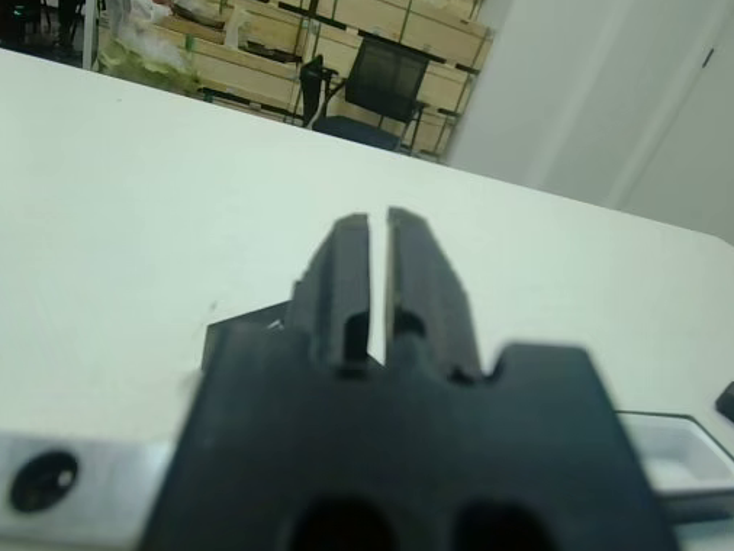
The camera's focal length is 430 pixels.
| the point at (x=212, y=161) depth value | 0.428 meters |
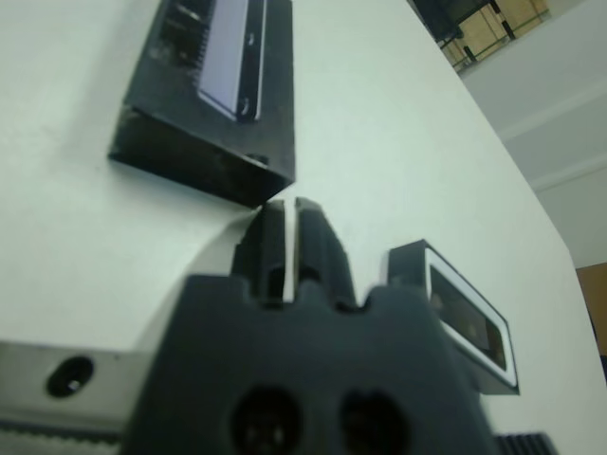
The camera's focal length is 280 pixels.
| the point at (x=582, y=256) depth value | 1.924 meters |
